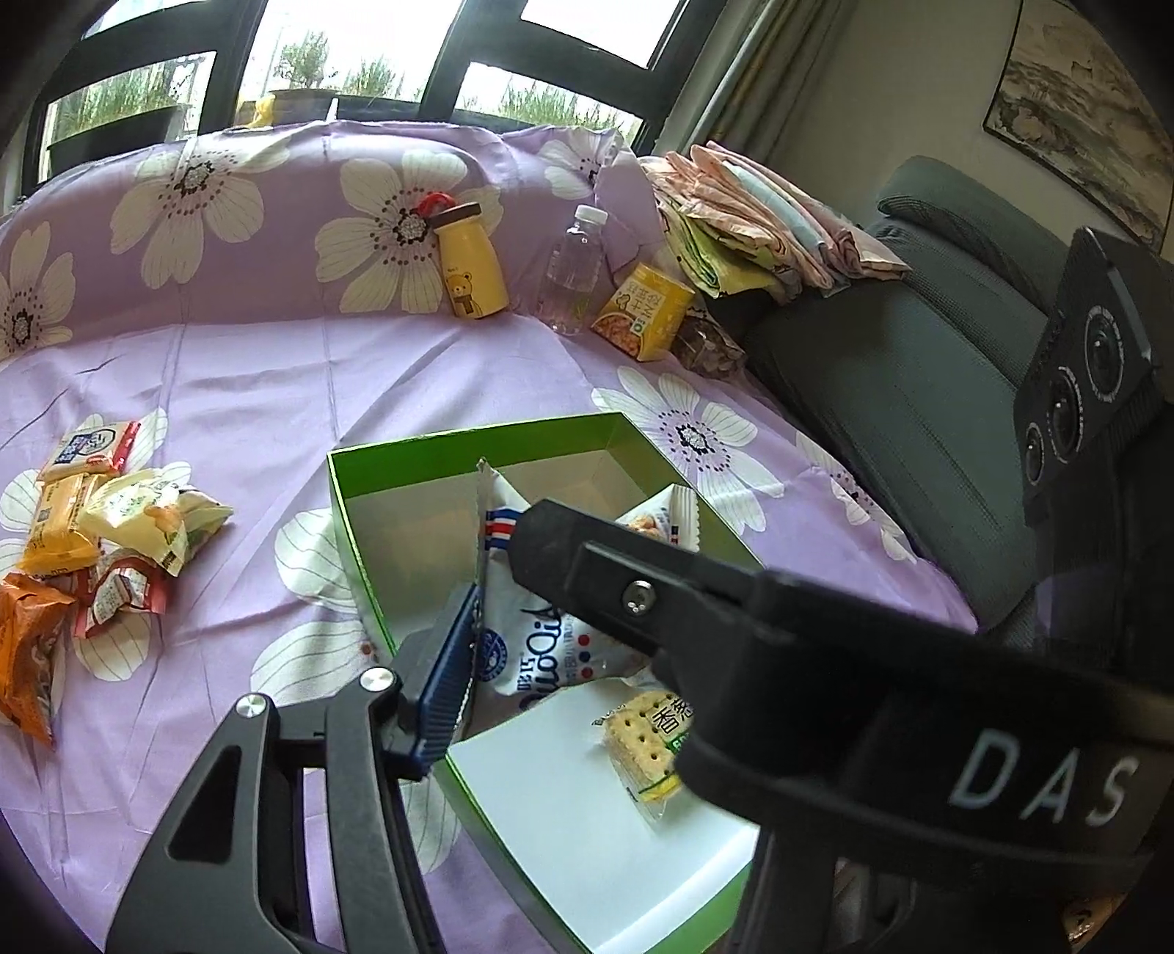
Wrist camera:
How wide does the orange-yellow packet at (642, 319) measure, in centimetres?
9.6 cm
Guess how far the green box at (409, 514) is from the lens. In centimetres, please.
26.0 cm
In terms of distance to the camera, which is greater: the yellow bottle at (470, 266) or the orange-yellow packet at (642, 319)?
the orange-yellow packet
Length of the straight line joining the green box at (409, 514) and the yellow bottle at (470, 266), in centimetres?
33.4 cm
